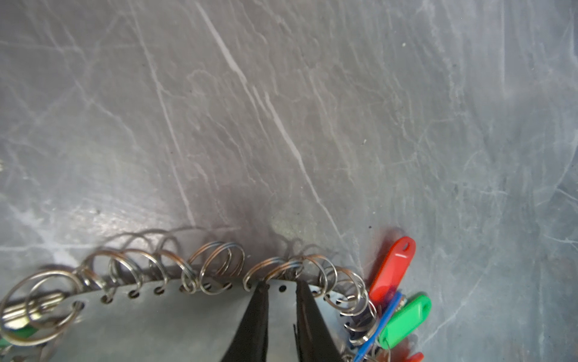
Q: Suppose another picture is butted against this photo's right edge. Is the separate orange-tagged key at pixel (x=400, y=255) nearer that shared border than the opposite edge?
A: Yes
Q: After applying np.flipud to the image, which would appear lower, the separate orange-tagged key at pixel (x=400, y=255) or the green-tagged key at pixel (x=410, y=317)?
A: The separate orange-tagged key
